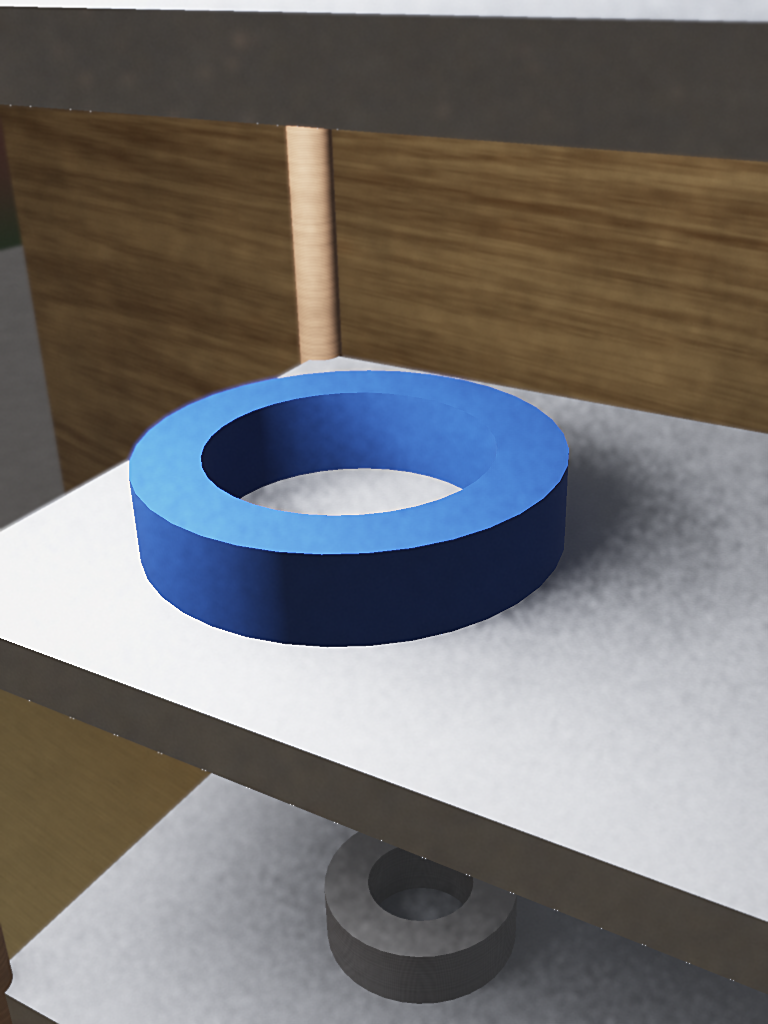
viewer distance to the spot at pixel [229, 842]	40 centimetres
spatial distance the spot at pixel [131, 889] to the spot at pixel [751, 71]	33 centimetres
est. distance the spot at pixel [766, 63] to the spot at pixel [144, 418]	122 centimetres
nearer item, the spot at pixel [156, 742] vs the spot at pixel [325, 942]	the spot at pixel [156, 742]
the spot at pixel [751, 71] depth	14 centimetres
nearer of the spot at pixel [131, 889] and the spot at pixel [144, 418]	the spot at pixel [131, 889]
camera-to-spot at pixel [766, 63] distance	14 centimetres
